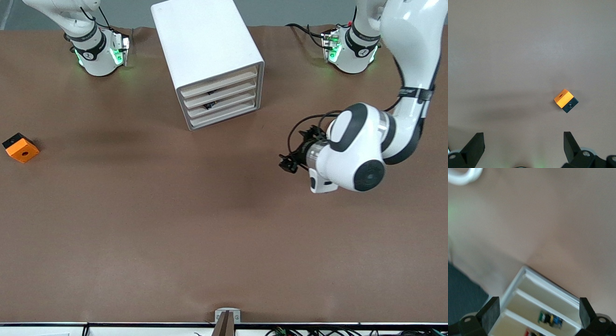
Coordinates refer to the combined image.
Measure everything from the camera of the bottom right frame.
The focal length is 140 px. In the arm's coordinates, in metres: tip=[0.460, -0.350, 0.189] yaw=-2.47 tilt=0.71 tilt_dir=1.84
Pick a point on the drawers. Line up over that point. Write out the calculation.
Drawers: at (539, 303)
Where the gripper would land: (570, 225)
Gap right in the picture ≈ -0.057 m
Gap up in the picture ≈ -0.241 m
Picture right, in the arm's axes = (cos(yaw), sin(yaw)) = (cos(-2.47), sin(-2.47)) = (-0.783, -0.622)
Picture up, in the arm's axes = (-sin(yaw), cos(yaw)) = (0.622, -0.783)
Move = gap right × picture right + gap up × picture up = -0.057 × (-0.783, -0.622) + (-0.241) × (0.622, -0.783) = (-0.105, 0.224) m
Goal = tip + move = (0.460, -0.350) + (-0.105, 0.224) = (0.355, -0.126) m
Length of the move = √((-0.105)² + 0.224²) = 0.247 m
Lined up before moving (within 0.02 m)? 0.247 ≥ 0.02, so no
